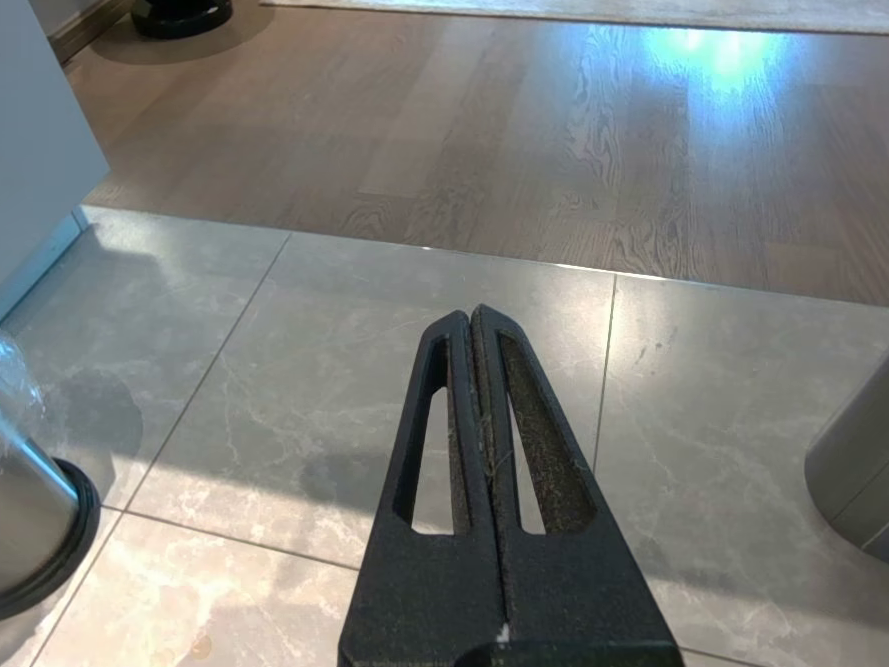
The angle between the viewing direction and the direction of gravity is 42 degrees.
